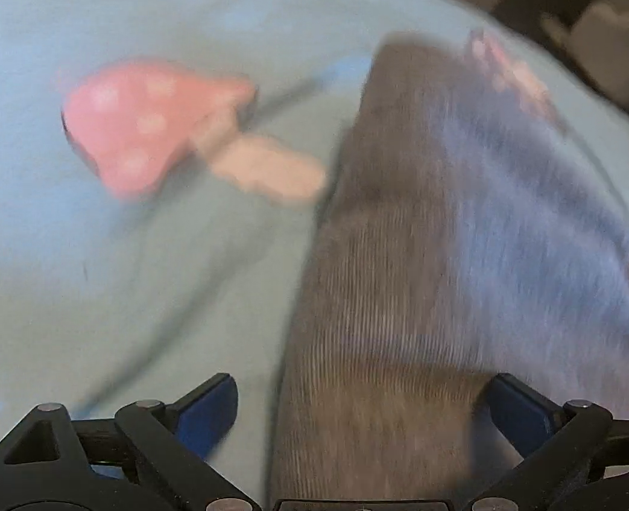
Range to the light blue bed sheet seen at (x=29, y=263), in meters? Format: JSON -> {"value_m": 0.150}
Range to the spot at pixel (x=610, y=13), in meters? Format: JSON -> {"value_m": 0.962}
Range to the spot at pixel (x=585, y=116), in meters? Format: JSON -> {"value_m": 0.455}
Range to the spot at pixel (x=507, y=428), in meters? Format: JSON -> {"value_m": 0.116}
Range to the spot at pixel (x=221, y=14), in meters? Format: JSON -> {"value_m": 0.271}
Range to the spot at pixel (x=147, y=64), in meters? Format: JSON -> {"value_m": 0.222}
